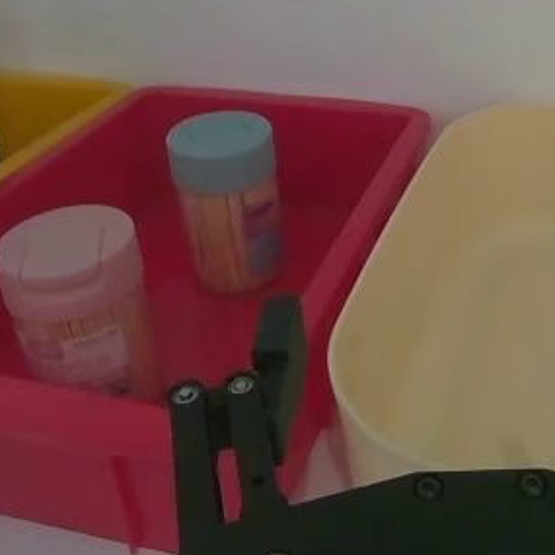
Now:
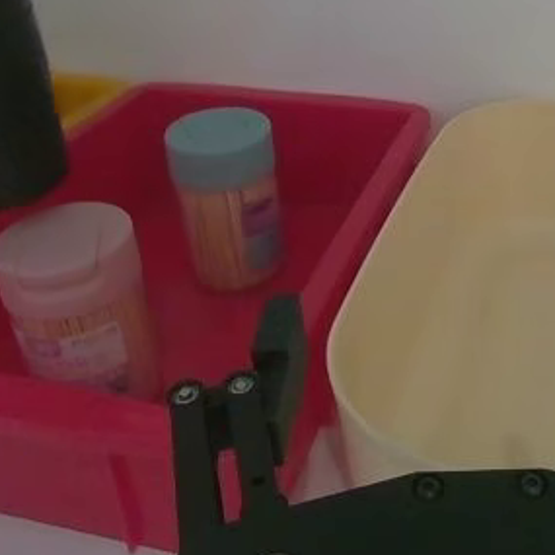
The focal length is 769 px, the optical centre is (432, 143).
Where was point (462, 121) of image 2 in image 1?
[462, 125]
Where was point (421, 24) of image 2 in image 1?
[421, 27]
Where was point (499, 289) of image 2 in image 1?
[499, 291]
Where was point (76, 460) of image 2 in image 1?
[79, 462]
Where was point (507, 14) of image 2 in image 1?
[507, 18]
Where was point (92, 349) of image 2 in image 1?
[94, 351]
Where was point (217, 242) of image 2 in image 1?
[218, 245]
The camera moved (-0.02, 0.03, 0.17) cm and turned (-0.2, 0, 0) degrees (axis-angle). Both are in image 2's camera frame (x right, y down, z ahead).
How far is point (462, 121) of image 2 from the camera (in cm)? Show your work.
In image 1: (462, 125)
Lens distortion: small
Corrected for the turn = (462, 125) rotated by (0.2, 0, 0) degrees = (462, 122)
Disparity in y = 122 - 121 = 1 px, too small to triangulate
Estimated depth: about 37.7 cm
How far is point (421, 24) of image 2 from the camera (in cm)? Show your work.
In image 1: (421, 27)
Lens distortion: small
Corrected for the turn = (421, 27) rotated by (0.2, 0, 0) degrees = (421, 24)
Disparity in x = 421 - 421 = 0 px, too small to triangulate
Estimated depth: about 40.6 cm
